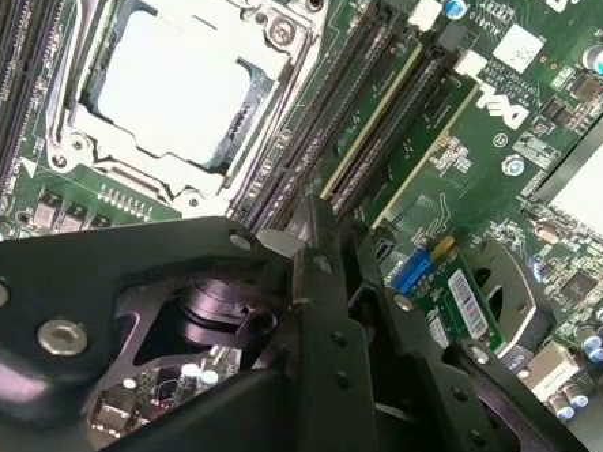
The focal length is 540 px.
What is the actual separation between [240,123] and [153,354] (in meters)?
0.109

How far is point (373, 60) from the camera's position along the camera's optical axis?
0.604 ft

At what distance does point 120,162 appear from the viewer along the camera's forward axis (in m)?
0.199

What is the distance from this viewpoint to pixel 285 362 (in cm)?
9.3

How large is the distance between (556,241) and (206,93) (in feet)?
0.482

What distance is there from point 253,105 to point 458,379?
0.122 metres

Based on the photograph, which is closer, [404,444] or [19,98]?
[404,444]

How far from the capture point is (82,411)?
69mm

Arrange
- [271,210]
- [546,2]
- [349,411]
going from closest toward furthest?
[349,411], [546,2], [271,210]

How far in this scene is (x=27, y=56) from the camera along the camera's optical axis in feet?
0.608

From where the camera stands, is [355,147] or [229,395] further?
[355,147]

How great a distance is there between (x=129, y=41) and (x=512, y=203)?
151mm

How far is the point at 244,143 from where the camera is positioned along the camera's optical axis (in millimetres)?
197

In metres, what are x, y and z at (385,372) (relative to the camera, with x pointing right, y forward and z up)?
(0.017, 0.110, -0.030)

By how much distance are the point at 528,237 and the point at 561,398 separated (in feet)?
0.309

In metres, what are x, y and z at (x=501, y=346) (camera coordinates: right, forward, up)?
(0.058, 0.156, -0.035)

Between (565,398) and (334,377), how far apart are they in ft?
0.716

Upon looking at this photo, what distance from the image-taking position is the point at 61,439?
0.217 ft

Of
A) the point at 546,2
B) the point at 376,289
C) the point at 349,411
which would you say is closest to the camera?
the point at 349,411

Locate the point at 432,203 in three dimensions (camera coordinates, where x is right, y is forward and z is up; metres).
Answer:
(0.051, 0.212, 0.008)

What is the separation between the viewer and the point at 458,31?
165mm

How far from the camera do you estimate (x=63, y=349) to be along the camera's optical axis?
0.068 meters

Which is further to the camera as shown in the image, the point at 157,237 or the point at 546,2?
the point at 546,2
